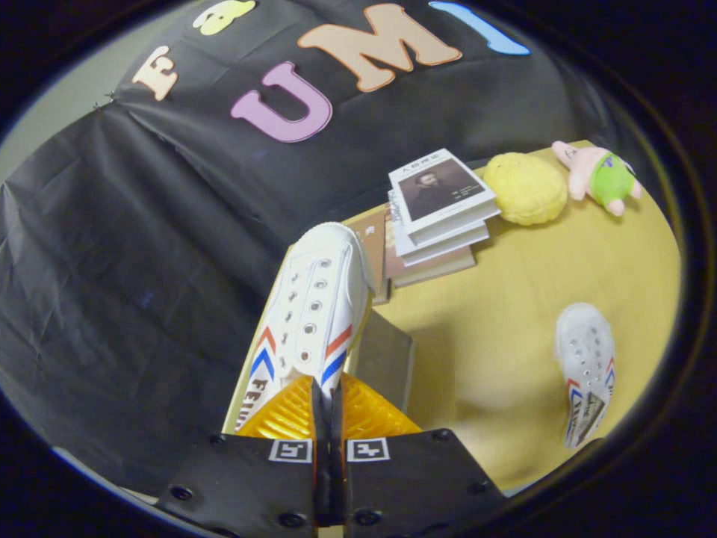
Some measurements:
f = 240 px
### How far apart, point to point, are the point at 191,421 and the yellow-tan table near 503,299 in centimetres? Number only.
92

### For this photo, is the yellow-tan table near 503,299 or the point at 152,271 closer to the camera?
yellow-tan table near 503,299

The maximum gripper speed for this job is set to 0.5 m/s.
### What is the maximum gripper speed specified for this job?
0.5 m/s

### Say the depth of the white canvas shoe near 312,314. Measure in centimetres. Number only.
14

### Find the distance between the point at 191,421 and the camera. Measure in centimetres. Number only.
49

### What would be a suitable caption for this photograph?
Gripper holding a shoe above a tabletop

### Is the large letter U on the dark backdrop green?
No, the large letter U is purple.

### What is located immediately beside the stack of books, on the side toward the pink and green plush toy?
A round yellow plush toy is next to the stack of books.

